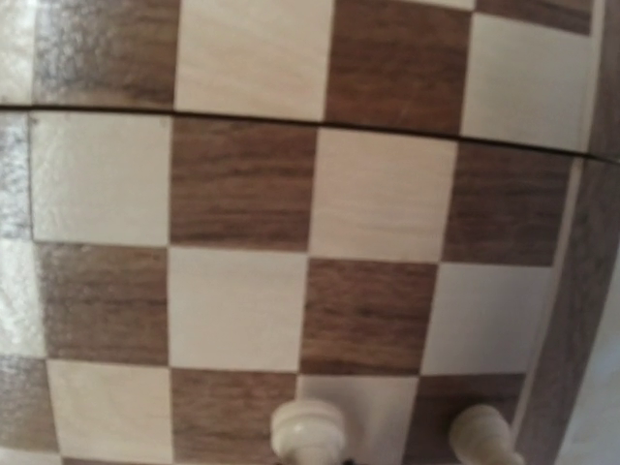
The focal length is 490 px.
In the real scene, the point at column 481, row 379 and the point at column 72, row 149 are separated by 4 in, point to point.
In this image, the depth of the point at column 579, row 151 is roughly 4 in.
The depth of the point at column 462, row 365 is 5 in.
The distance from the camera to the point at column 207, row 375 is 4 in.
